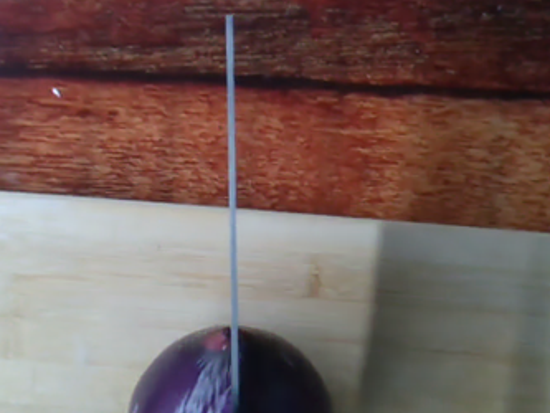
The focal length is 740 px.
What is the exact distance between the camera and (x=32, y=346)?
0.346 metres

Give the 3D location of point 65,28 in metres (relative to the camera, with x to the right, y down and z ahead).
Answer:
(-0.105, -0.089, 0.373)

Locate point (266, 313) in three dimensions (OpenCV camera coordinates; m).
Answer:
(-0.004, 0.050, 0.348)

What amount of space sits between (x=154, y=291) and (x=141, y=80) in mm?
106

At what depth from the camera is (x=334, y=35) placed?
37.4 centimetres

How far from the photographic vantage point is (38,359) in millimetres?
346

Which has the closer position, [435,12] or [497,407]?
[497,407]

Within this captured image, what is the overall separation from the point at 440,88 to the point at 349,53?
0.048 meters

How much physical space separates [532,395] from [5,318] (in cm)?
24.8

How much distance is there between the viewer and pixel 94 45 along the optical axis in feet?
1.223

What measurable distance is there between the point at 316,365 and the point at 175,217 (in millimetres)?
96

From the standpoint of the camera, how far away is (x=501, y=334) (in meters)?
0.348

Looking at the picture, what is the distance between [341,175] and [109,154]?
11.5 cm

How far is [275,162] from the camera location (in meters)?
0.370

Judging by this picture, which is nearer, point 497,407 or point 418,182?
point 497,407

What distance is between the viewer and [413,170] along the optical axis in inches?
14.57

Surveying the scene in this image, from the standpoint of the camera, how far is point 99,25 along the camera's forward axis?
37.3cm

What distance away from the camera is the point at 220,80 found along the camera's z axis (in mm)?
372

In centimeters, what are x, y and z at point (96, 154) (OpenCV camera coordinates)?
(-8.9, -2.6, 36.9)

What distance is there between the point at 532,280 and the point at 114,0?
243 millimetres
